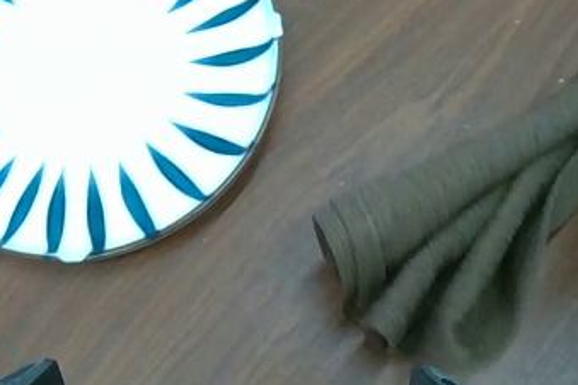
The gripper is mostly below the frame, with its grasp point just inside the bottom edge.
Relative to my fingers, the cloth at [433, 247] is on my right.
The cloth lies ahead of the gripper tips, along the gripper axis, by 4.0 in.
